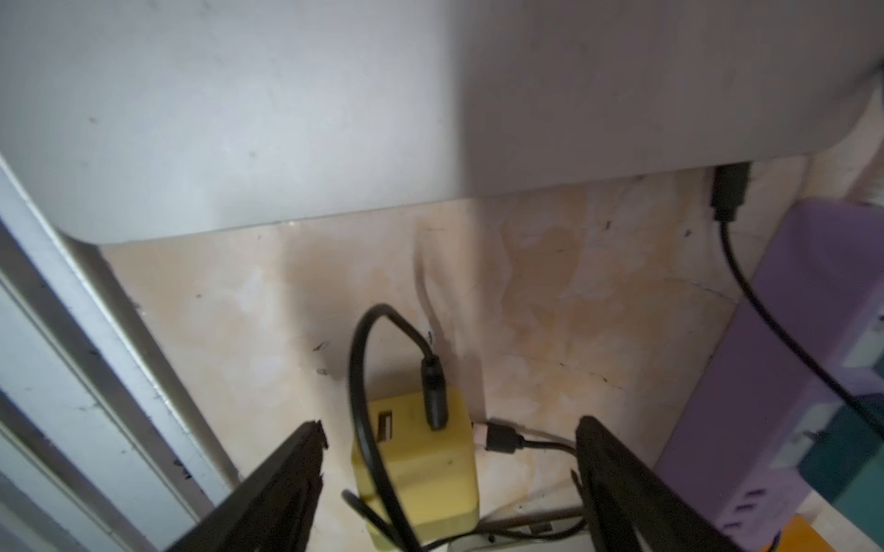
Prompt: Quick one: fingertip distance to the yellow charger located at (421,468) (mm)?
Response: 11 millimetres

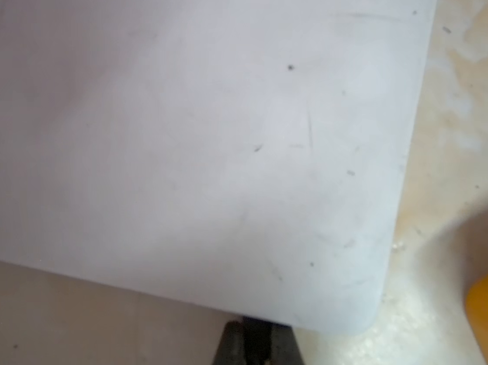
Prompt: Quick one: fingertip distance to the white closed laptop located at (148,116)?
[A] 72 millimetres
[B] 148 millimetres
Response: A

